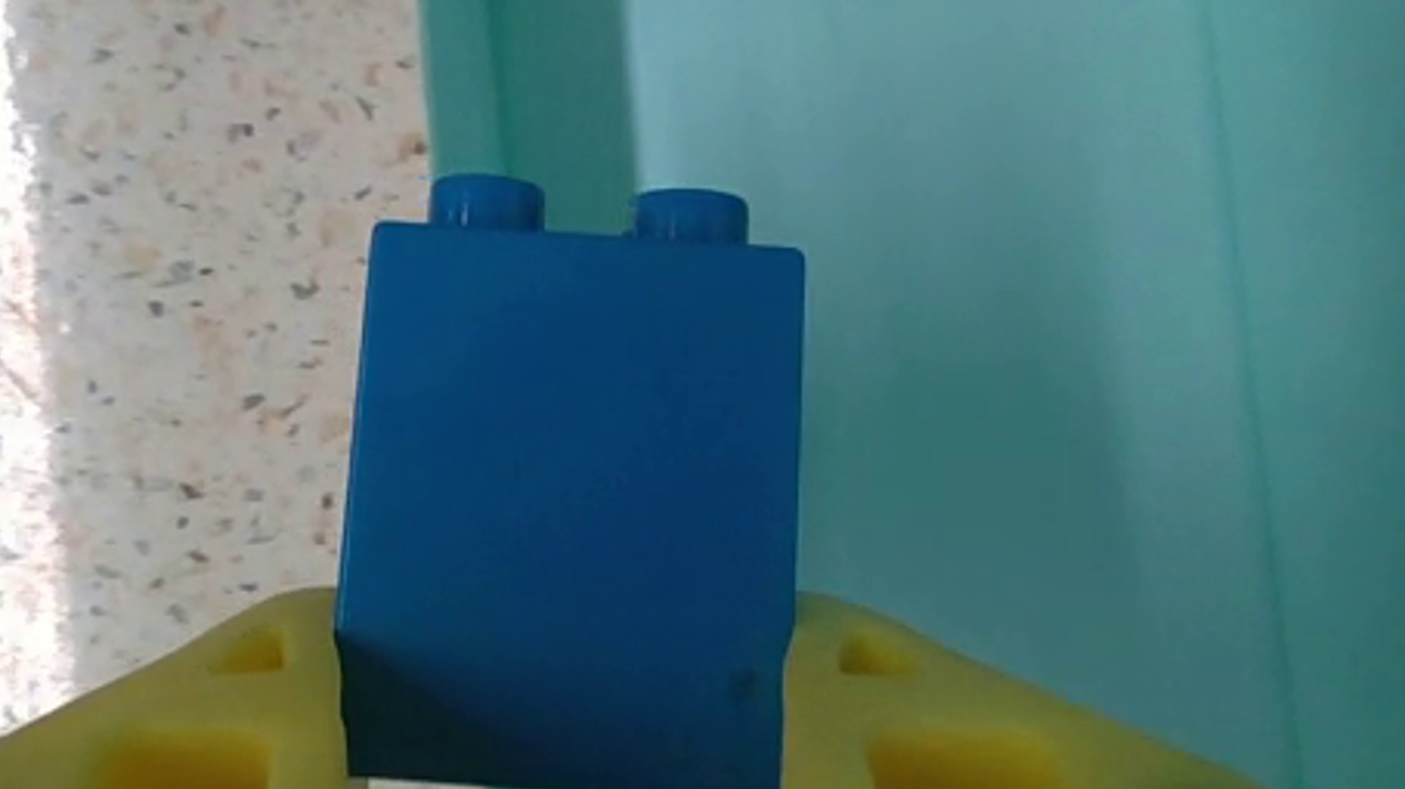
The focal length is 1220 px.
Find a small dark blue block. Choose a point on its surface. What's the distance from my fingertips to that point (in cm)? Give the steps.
Where the fingertips would meet: pixel (570, 669), depth ≈ 9.3 cm
Small dark blue block: pixel (564, 611), depth ≈ 8.3 cm
Forward = object depth − fingertip depth = 8.3 − 9.3 = -1.0 cm
Right of the fingertips ≈ -0.1 cm
Down from the fingertips ≈ -0.8 cm
Straight-line distance = √(forward² + right² + down²) = √((-1.0)² + (-0.1)² + (-0.8)²) = 1.3 cm
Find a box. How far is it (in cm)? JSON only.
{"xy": [1093, 13], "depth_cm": 16.8}
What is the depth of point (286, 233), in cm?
17.0
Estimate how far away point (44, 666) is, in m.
0.17
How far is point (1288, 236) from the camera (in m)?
0.15
